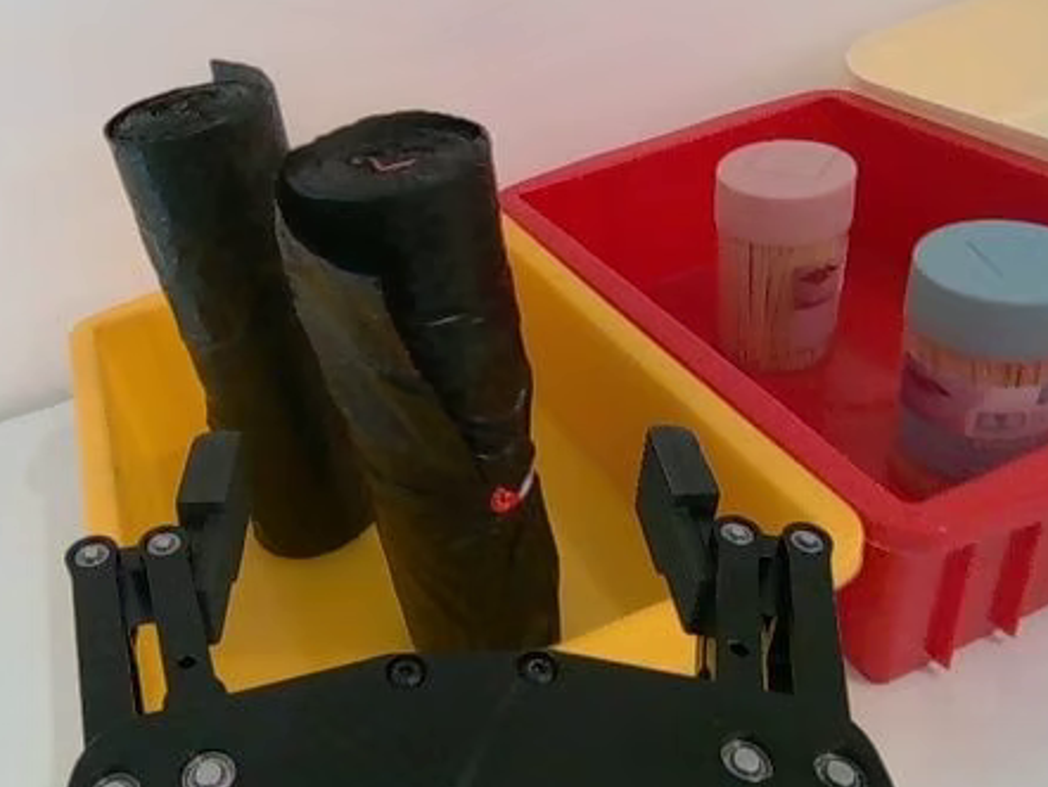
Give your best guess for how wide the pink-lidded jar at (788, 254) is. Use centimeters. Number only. 5.0
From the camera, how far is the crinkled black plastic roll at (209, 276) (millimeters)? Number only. 277
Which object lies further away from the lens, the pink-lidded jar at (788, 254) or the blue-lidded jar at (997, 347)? pink-lidded jar
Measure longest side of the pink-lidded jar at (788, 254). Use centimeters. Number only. 9.7
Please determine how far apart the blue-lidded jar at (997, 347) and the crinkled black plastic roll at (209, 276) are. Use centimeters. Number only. 24.0
